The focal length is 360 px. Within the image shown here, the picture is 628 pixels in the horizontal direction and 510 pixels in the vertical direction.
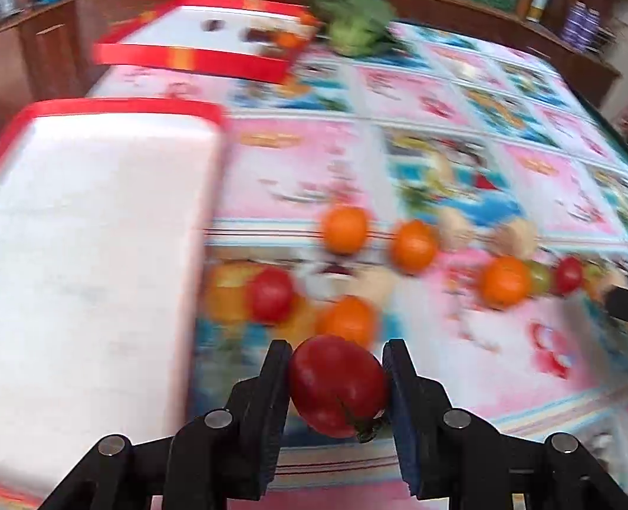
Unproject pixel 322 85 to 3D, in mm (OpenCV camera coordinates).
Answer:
(7, -193, 381)

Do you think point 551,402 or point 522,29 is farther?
point 522,29

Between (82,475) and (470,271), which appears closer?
(82,475)

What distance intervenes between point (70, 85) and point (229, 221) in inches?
56.35

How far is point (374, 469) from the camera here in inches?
6.12

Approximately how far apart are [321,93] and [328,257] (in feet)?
0.726

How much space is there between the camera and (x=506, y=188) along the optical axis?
30.7 centimetres

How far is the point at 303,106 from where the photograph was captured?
0.346 meters

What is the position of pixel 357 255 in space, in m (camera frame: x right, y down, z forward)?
(0.028, 0.000, 0.239)

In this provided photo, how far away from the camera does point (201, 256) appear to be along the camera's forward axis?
0.224m

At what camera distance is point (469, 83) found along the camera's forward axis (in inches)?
17.92

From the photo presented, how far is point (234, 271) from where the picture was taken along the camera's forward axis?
0.724ft

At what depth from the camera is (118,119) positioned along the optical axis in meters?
0.269

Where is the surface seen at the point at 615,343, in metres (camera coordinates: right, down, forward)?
(0.239, 0.071, 0.209)

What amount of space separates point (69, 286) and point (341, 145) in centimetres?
24.3

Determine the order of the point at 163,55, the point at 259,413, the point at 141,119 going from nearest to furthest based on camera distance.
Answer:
the point at 259,413 < the point at 141,119 < the point at 163,55

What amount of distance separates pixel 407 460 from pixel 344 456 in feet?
0.324

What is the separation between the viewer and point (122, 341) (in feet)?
0.576

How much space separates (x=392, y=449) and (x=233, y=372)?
9.1 centimetres

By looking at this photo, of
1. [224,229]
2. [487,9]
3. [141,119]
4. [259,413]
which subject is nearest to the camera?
[259,413]

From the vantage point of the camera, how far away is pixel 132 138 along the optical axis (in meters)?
0.273

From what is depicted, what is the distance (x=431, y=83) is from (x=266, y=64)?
0.729 ft

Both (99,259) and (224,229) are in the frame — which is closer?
(99,259)
